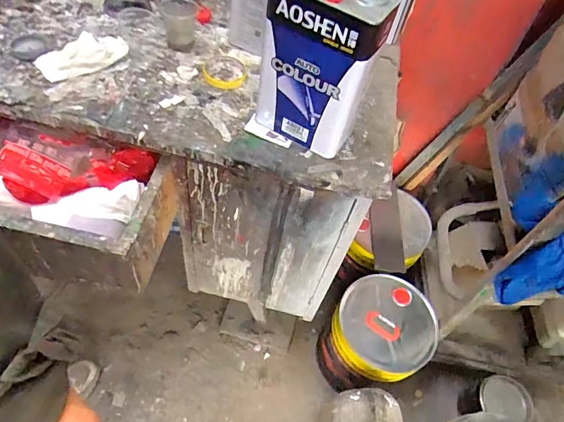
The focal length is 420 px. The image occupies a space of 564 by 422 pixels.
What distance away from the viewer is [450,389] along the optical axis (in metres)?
1.291

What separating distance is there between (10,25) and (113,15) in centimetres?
19.1

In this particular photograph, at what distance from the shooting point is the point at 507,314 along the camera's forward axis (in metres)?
1.219

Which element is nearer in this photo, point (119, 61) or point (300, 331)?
point (119, 61)

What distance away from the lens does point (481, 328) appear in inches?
49.06

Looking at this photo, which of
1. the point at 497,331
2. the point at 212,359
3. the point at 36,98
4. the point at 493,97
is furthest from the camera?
the point at 212,359

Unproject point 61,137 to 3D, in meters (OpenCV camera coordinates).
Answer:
(-0.403, -0.135, 0.763)

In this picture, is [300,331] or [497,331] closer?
[497,331]

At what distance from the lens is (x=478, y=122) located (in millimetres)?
1061

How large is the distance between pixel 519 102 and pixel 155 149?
30.96 inches

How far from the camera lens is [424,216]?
51.44 inches

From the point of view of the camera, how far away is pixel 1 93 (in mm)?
714

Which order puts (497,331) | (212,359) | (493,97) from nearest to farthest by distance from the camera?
(493,97) < (497,331) < (212,359)

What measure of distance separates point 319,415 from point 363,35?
1048 mm

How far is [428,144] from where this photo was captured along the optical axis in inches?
47.46

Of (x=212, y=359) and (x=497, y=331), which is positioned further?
(x=212, y=359)

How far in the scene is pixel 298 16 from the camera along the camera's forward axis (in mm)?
568

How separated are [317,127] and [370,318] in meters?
0.653

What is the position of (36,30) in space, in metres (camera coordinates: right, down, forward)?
(-0.471, -0.347, 0.800)

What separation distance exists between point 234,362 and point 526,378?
91.0cm

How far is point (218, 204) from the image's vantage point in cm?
87.0

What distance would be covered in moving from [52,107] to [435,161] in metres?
0.998

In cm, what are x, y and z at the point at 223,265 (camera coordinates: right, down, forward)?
(-15.1, 14.0, 107.7)
